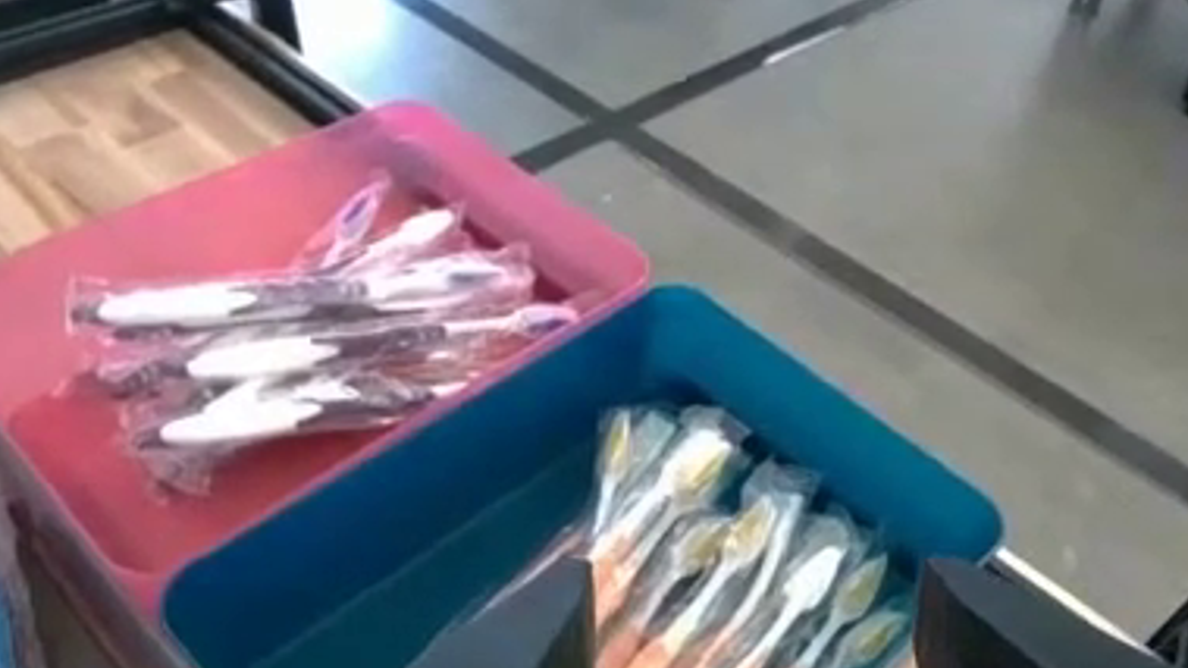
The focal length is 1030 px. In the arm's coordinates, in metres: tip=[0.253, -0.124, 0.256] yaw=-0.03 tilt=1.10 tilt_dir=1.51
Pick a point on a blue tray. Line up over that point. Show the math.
Blue tray: at (305, 613)
Going straight down, the gripper lands: below the image
Error right in the image ≈ -0.141 m
Error up in the image ≈ 0.156 m
Image right, in the arm's axes = (cos(yaw), sin(yaw)) = (cos(-0.03), sin(-0.03)) = (1.000, -0.030)
Image up, in the arm's axes = (-sin(yaw), cos(yaw)) = (0.030, 1.000)
Move = error right × image right + error up × image up = -0.141 × (1.000, -0.030) + 0.156 × (0.030, 1.000) = (-0.136, 0.160) m
Target = tip + move = (0.253, -0.124) + (-0.136, 0.160) = (0.117, 0.036) m
Distance to move = √((-0.136)² + 0.160²) = 0.210 m
Lined up before moving (within 0.02 m)? 0.210 ≥ 0.02, so no
